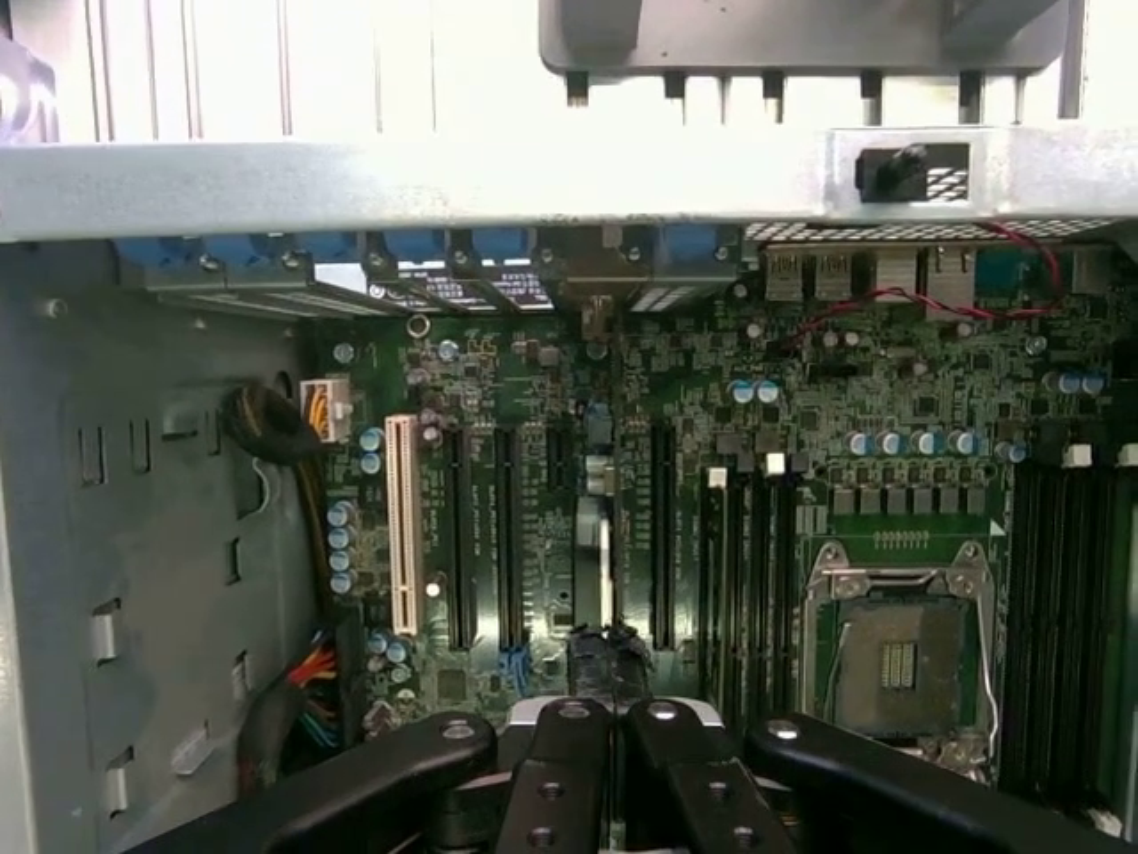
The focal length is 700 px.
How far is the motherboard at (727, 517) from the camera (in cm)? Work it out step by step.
Real span ≈ 30.7 cm
Edges: (328, 517), (1108, 517)
Span in the image = 1108 − 328 = 780 px
Distance = focal length × real span ÷ span in the image = 700 × 30.7 ÷ 780 = 27.6 cm
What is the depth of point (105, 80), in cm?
29.3
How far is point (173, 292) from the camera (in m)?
0.173
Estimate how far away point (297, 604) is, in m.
0.271
